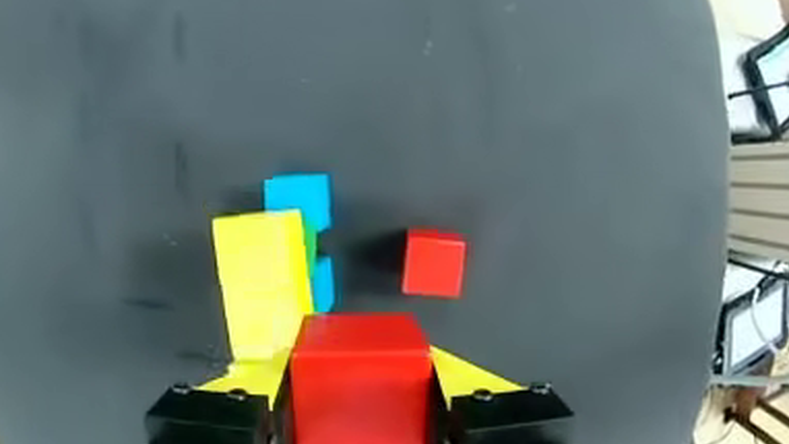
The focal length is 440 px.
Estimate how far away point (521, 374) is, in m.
0.25
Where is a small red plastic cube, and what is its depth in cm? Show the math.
Pixel: (436, 257)
Endpoints: (431, 294), (437, 232)
Span in pixels = √((437 − 431)² + (294 − 232)²) = 62 px
Real span ≈ 3.3 cm
Depth = focal length × real span ÷ span in pixels = 440 × 3.3 ÷ 62 = 23.4 cm
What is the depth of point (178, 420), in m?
0.07
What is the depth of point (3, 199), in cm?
27.4
